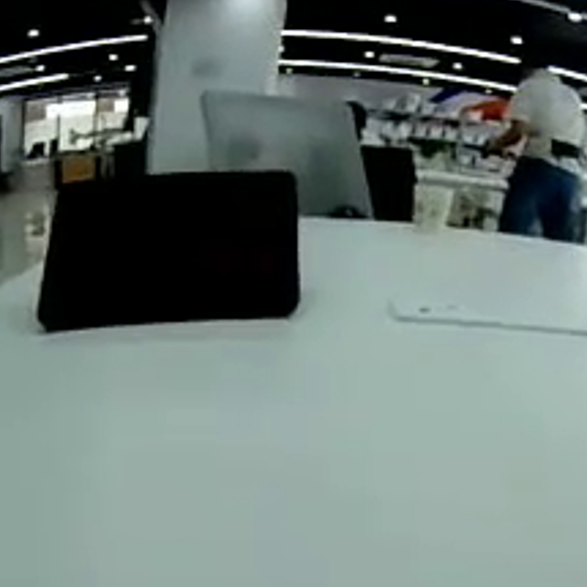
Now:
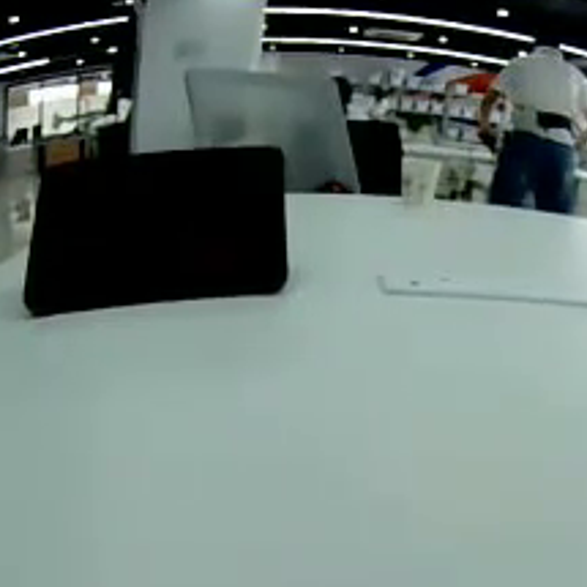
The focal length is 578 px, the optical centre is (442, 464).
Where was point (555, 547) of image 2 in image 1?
[560, 573]
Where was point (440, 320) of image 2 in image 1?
[451, 347]
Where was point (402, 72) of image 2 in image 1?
[417, 98]
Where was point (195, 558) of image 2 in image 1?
[200, 575]
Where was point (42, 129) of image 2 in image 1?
[59, 144]
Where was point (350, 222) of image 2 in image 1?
[363, 247]
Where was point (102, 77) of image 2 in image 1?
[119, 94]
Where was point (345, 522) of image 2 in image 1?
[351, 544]
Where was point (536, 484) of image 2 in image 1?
[542, 510]
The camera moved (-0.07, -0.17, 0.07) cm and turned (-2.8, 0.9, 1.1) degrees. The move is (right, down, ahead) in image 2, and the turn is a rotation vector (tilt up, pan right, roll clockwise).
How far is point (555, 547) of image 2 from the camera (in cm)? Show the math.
Match in image 1: (560, 573)
Lens distortion: small
With the camera's turn undone = (560, 573) rotated by (2.8, -0.9, -1.1) degrees = (551, 542)
Parallax in y = 542 − 547 = -5 px, too small to triangulate
Depth ≈ 24.0 cm
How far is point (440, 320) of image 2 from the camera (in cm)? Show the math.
Match in image 1: (451, 347)
Lens distortion: small
With the camera's turn undone = (451, 347) rotated by (2.8, -0.9, -1.1) degrees = (439, 317)
Parallax in y = 317 − 320 = -3 px, too small to triangulate
Depth ≈ 45.2 cm
